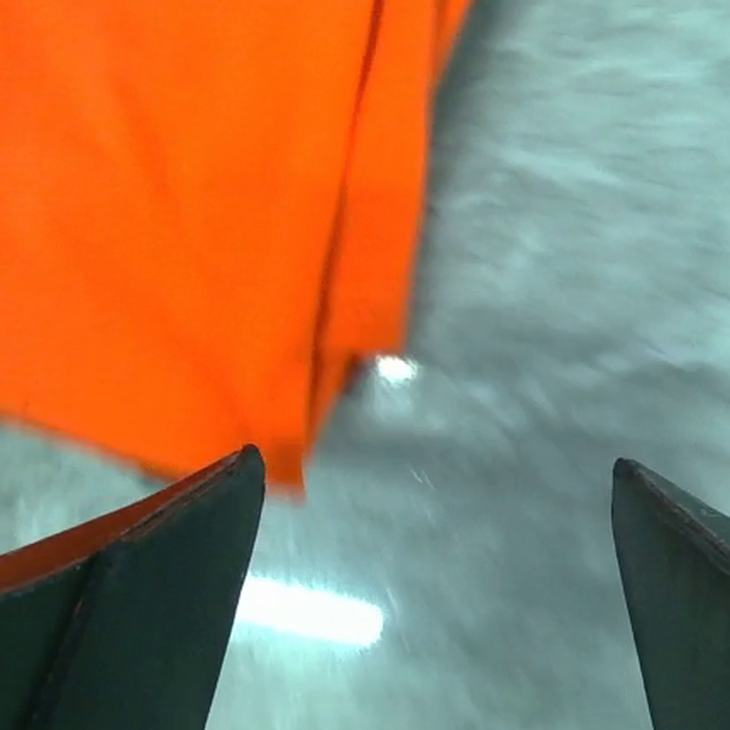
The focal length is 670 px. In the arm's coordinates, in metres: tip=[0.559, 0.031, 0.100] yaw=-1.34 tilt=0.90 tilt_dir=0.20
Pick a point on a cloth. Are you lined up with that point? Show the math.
Cloth: at (171, 168)
Spot straight below the gripper: (438, 447)
Offset right in the picture ≈ -0.065 m
Offset up in the picture ≈ 0.072 m
Picture right, in the arm's axes = (cos(yaw), sin(yaw)) = (cos(-1.34), sin(-1.34)) = (0.229, -0.973)
Picture up, in the arm's axes = (-sin(yaw), cos(yaw)) = (0.973, 0.229)
Move = offset right × picture right + offset up × picture up = -0.065 × (0.229, -0.973) + 0.072 × (0.973, 0.229) = (0.055, 0.080) m
Goal = tip + move = (0.559, 0.031) + (0.055, 0.080) = (0.614, 0.111) m
Length of the move = √(0.055² + 0.080²) = 0.097 m
Lined up (within 0.02 m)? 0.097 ≥ 0.02, so no
